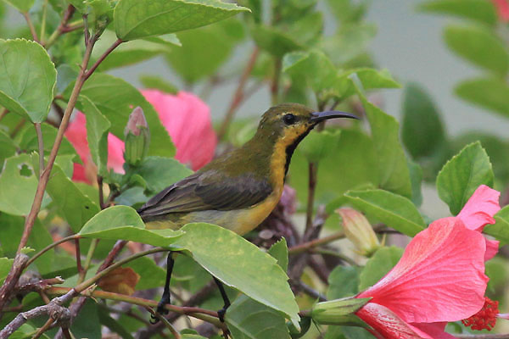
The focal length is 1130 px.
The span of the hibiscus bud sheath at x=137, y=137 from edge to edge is 1.0 cm.
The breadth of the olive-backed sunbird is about 3.6 cm.
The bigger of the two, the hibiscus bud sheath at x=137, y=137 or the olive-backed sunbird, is the olive-backed sunbird.
